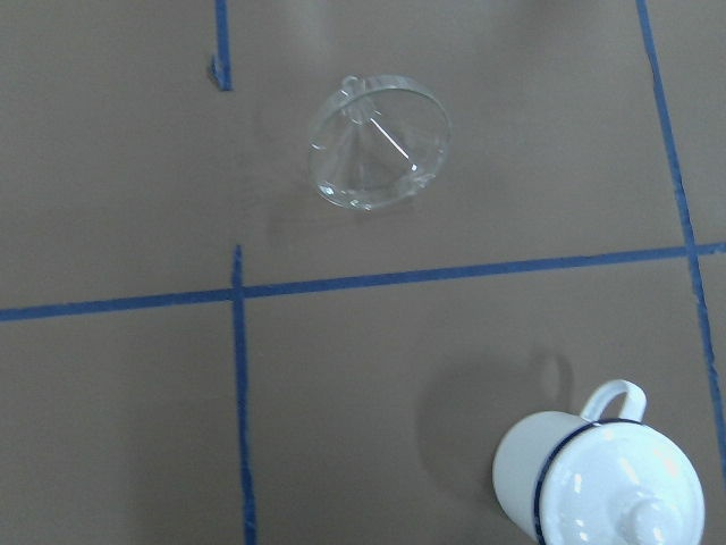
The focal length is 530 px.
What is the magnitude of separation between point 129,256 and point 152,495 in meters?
0.184

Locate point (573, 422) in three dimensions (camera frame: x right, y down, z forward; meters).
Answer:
(0.148, 0.104, 0.371)

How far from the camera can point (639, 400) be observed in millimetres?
372

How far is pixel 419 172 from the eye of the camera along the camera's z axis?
45.1 cm

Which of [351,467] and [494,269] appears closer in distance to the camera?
[351,467]

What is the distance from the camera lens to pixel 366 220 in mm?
441

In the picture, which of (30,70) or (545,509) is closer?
(545,509)

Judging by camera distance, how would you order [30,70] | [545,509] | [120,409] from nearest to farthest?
[545,509], [120,409], [30,70]

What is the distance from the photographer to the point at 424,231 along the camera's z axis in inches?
17.50

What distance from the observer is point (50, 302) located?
408mm

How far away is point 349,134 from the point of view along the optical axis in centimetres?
45.0

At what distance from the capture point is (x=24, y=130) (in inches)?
16.72

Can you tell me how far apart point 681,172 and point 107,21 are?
0.519 meters

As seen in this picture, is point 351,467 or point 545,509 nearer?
point 545,509

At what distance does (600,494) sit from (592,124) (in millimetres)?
316

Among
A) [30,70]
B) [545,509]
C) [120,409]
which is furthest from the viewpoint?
[30,70]

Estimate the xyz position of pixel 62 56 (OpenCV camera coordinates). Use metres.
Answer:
(-0.250, -0.182, 0.437)

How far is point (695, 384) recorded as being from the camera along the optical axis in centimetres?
45.0

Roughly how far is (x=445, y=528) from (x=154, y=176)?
364 millimetres

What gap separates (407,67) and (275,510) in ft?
1.254

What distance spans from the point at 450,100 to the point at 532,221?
0.128m

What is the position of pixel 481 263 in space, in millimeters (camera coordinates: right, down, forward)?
(99, -10, 445)

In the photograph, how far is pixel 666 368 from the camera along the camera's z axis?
1.472ft
